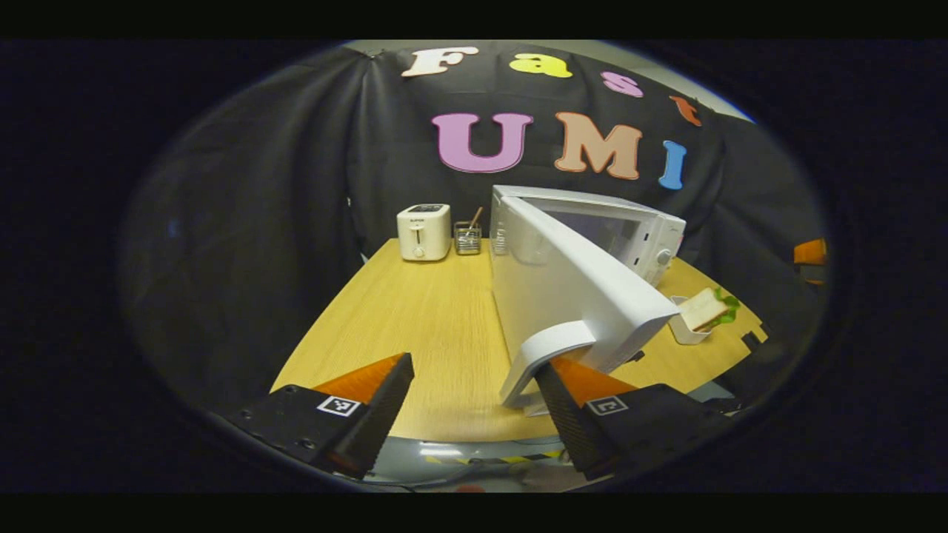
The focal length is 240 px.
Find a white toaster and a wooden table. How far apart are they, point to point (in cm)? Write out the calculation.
White toaster: pixel (423, 231), depth ≈ 56.5 cm
Wooden table: pixel (415, 326), depth ≈ 37.4 cm
Gap in the image plane ≈ 21.7 cm
Depth gap = 56.5 − 37.4 = 19.1 cm
Distance = √(gap in the image plane² + depth gap²) = √(21.7² + 19.1²) = 28.9 cm
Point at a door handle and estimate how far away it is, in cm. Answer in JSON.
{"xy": [544, 355], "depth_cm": 11.8}
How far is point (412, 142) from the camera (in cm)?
65.3
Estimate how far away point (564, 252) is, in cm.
15.2
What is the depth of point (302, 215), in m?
0.529
